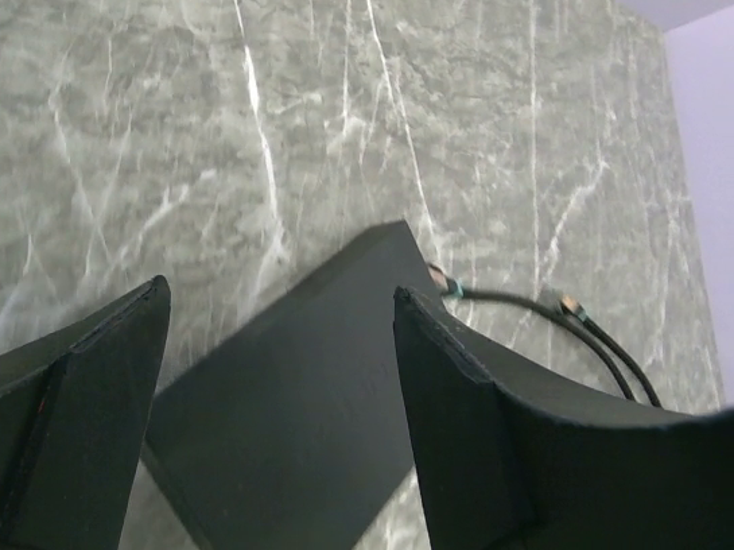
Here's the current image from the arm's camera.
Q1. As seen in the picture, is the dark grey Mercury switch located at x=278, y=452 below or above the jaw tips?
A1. below

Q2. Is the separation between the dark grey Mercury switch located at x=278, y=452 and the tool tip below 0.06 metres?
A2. no

